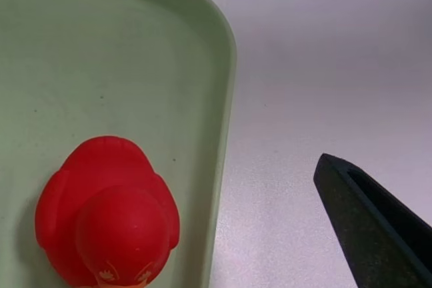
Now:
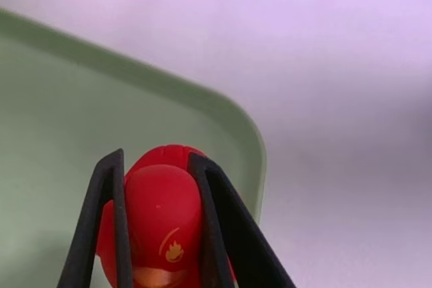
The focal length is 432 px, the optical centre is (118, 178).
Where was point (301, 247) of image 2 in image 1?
[280, 155]
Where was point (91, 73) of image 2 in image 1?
out of view
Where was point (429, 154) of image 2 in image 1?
[431, 46]
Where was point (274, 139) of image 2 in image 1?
[245, 32]
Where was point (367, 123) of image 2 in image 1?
[357, 12]
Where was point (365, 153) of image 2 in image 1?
[355, 46]
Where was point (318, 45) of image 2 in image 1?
out of view
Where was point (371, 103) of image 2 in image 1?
out of view
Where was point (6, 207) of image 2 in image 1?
out of view
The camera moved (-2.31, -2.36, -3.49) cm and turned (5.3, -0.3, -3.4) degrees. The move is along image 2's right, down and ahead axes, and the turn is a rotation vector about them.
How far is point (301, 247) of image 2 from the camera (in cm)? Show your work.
Same point in image 1: (280, 155)
Lens distortion: small
Corrected for the turn = (280, 155) rotated by (-5.3, 0.3, 3.4) degrees = (283, 205)
Parallax in y = 205 - 247 = -42 px
Pixels from centre = 205 - 178 = 27 px
Depth = (focal length * move down - pixels from centre * move ahead) / parallax = (432 * (-2.36) - 27 * (-3.49)) / (-42) = (-1019.52 - (-94.23)) / (-42) = -925.29 / (-42) = 22.0 cm
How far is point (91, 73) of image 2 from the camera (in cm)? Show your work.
Same point in image 1: out of view, so can't triangulate
Depth: about 22.9 cm
